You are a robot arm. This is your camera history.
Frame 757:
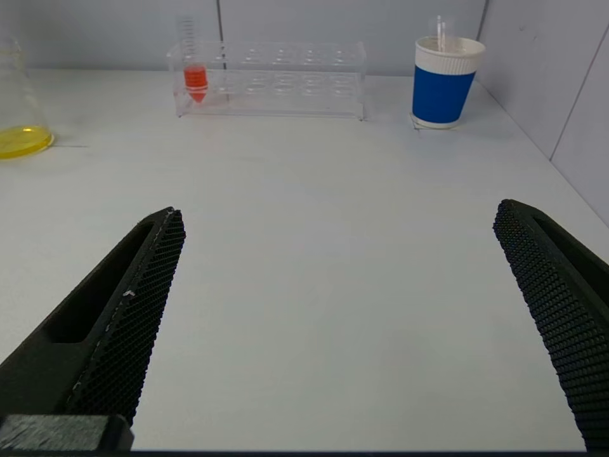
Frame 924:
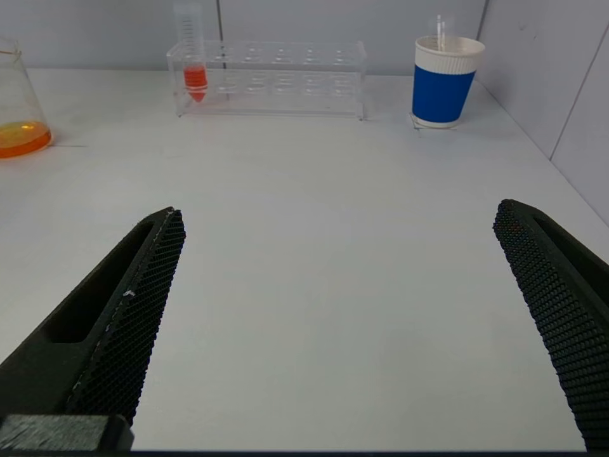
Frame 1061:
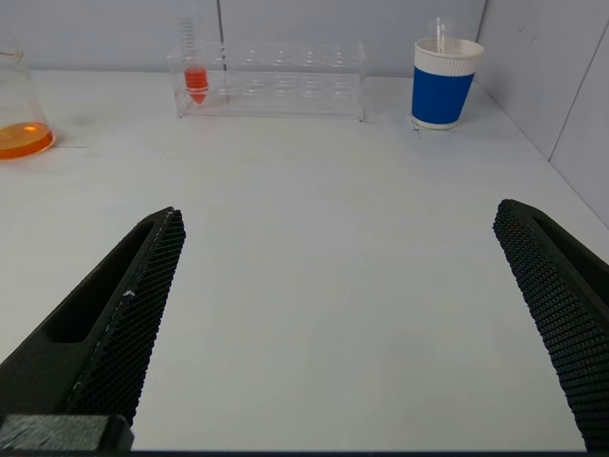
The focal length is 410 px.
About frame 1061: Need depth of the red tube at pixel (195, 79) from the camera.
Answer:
From the lens, the red tube at pixel (195, 79) is about 20.1 inches away.
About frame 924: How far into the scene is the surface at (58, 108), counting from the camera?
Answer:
The surface at (58, 108) appears at a camera distance of 21.3 inches.
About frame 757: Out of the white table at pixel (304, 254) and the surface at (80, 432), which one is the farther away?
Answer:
Of the white table at pixel (304, 254) and the surface at (80, 432), the camera is farther from the white table at pixel (304, 254).
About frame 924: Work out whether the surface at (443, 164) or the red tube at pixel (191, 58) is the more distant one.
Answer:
When the surface at (443, 164) and the red tube at pixel (191, 58) are compared by camera distance, the farther is the red tube at pixel (191, 58).
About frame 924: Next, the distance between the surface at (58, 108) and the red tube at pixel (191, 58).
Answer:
The distance separating the surface at (58, 108) and the red tube at pixel (191, 58) is roughly 7.6 inches.
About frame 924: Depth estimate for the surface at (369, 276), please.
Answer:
The distance between the lens and the surface at (369, 276) is 11.8 inches.
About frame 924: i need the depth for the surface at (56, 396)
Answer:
The camera sees the surface at (56, 396) at a depth of 2.6 inches.
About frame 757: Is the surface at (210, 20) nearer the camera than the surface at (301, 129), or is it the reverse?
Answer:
Between the surface at (210, 20) and the surface at (301, 129), the one that comes first in depth is the surface at (301, 129).
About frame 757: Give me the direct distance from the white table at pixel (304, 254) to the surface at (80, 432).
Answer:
distance from the white table at pixel (304, 254) to the surface at (80, 432) is roughly 10.2 inches
